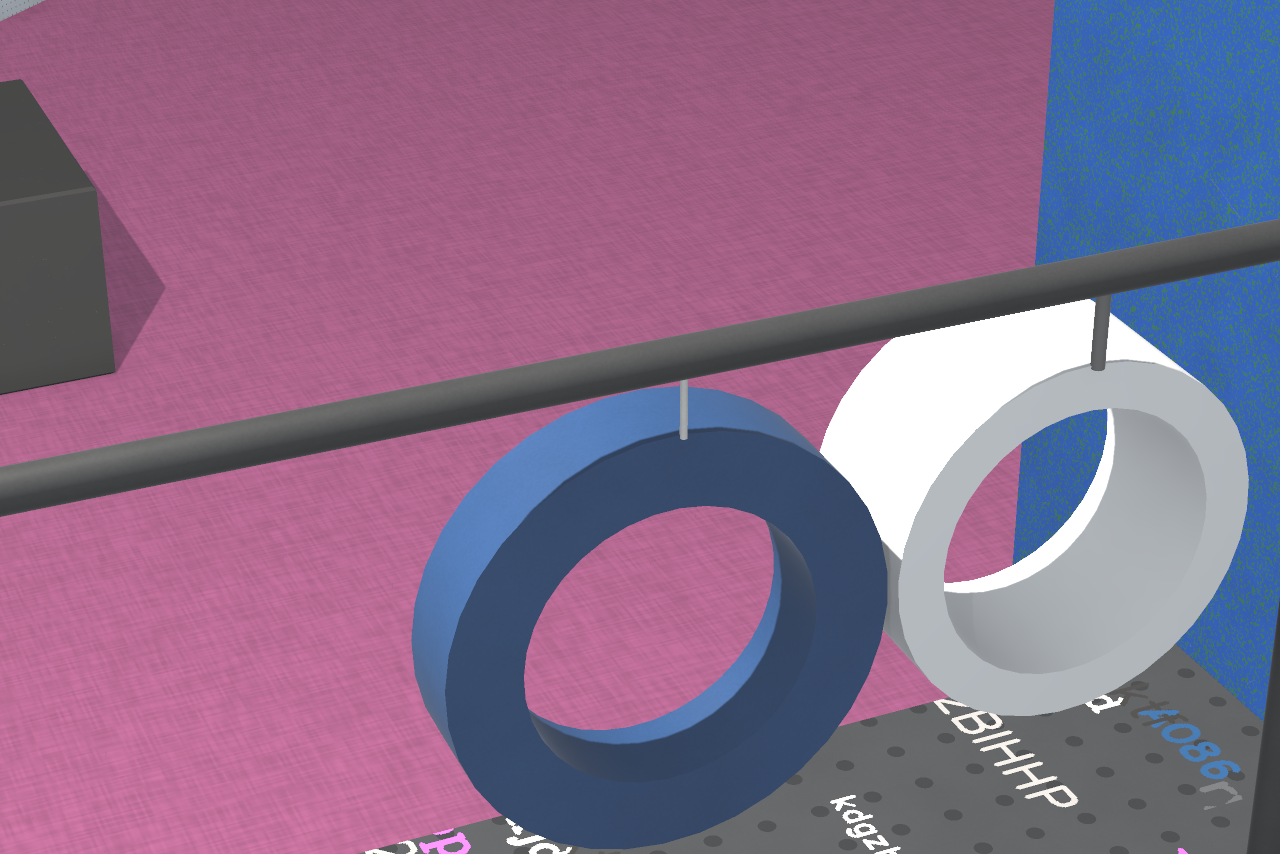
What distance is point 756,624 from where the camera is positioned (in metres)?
2.84

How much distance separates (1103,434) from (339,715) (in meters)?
0.79

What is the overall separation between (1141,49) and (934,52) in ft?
6.11

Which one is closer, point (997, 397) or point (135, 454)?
point (135, 454)

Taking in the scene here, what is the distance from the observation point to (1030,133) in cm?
399.5

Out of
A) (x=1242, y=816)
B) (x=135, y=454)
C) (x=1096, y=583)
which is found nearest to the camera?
(x=135, y=454)

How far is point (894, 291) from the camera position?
3533mm

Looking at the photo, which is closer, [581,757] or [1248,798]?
[581,757]

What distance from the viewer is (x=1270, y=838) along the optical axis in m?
0.76

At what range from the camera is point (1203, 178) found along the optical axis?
94.00 inches

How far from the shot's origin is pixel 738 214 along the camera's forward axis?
3.75m

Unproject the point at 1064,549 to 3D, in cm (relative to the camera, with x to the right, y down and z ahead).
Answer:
(11.5, 3.3, 74.6)

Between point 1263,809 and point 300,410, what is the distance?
0.32 metres

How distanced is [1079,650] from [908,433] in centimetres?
8.4

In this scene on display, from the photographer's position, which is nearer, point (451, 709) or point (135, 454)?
point (135, 454)

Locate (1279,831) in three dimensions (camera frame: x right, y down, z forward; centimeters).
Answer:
(17.8, 11.2, 76.2)

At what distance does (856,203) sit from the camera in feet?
12.39

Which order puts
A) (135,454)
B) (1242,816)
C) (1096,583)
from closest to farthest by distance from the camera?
(135,454), (1096,583), (1242,816)

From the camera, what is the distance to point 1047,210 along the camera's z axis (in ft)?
8.67

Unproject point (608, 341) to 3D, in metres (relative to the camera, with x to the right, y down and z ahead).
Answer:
(-0.039, -0.106, 3.409)

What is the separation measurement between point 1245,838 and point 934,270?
2647 millimetres

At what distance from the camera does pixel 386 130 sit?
4009 mm

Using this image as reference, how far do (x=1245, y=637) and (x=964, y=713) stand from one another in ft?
4.91
